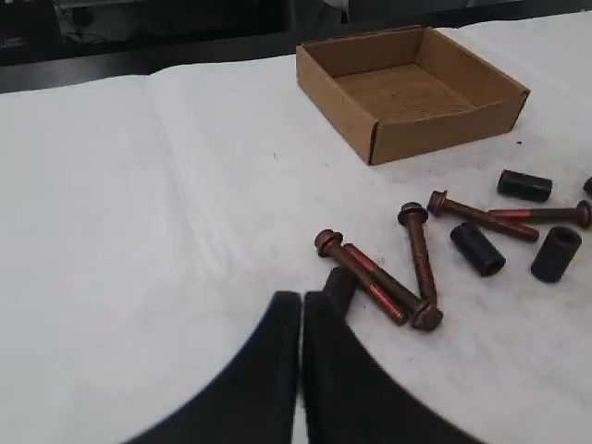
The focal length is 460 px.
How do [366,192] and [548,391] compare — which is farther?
[366,192]

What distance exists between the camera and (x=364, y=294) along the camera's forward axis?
265 mm

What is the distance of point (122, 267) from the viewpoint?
0.901ft

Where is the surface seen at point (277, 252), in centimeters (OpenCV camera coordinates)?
(-1.2, 3.2, 28.8)

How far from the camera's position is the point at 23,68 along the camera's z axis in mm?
469

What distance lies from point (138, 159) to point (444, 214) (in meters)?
0.233

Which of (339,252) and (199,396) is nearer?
(199,396)

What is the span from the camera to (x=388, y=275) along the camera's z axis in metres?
0.268

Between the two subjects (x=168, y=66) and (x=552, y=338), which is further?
(x=168, y=66)

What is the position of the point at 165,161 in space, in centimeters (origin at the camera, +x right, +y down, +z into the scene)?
(-10.3, -3.2, 35.7)

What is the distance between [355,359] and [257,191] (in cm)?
25.5

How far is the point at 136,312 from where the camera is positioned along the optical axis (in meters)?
0.252

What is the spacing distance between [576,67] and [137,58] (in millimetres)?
489

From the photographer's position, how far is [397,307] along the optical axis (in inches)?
9.97

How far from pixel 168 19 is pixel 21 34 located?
91.1 centimetres

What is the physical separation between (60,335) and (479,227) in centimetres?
26.4

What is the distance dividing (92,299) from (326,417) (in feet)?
0.742

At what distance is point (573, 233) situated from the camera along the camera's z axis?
26.8 cm

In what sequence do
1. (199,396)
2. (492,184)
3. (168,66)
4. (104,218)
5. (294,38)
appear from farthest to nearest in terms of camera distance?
1. (294,38)
2. (168,66)
3. (492,184)
4. (104,218)
5. (199,396)

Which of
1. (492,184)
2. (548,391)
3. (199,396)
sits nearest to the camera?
(199,396)

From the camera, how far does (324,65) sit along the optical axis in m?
0.475

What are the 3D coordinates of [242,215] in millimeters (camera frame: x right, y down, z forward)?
(-37, 9, 312)

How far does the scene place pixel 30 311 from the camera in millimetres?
250
